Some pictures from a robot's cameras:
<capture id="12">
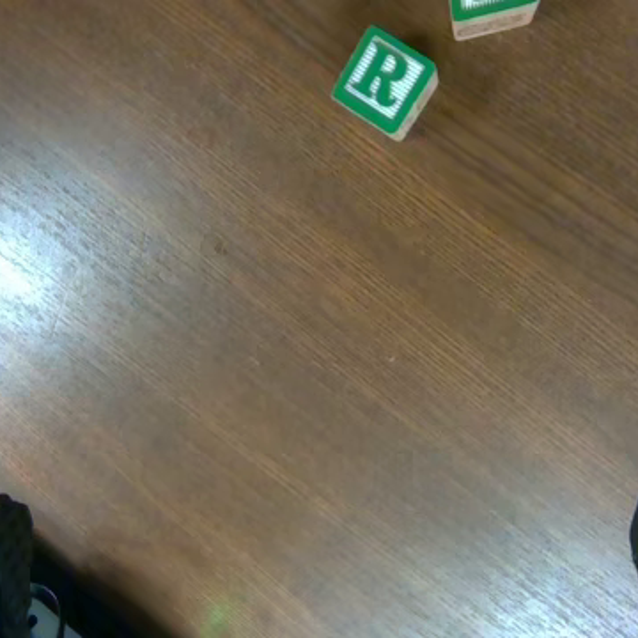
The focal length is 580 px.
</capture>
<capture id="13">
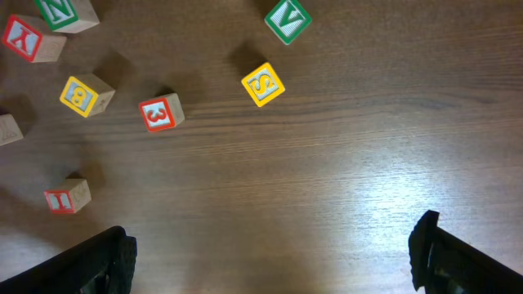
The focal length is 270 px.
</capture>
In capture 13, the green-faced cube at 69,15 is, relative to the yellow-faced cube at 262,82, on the left.
